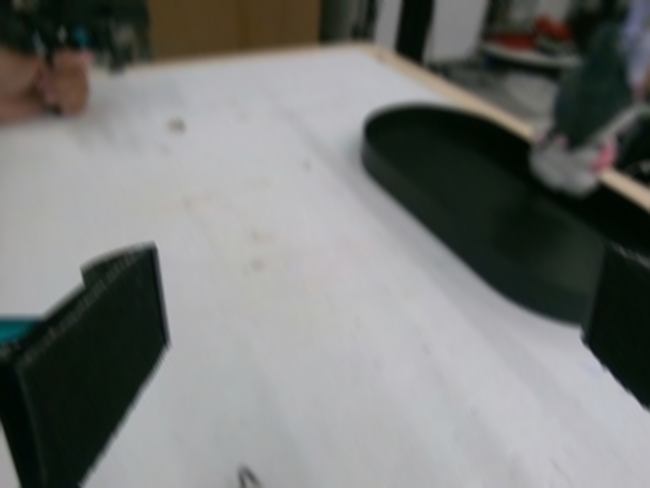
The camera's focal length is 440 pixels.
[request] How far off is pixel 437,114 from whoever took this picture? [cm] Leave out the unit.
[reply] 47.6
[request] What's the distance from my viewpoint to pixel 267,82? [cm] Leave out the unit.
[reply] 58.2
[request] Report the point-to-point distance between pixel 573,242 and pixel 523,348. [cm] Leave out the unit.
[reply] 13.2
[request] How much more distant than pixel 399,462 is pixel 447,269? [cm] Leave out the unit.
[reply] 11.0
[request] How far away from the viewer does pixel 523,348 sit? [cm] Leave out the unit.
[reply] 26.9
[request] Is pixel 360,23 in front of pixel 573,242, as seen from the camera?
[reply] No.
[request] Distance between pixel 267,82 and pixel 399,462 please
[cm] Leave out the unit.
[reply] 50.1
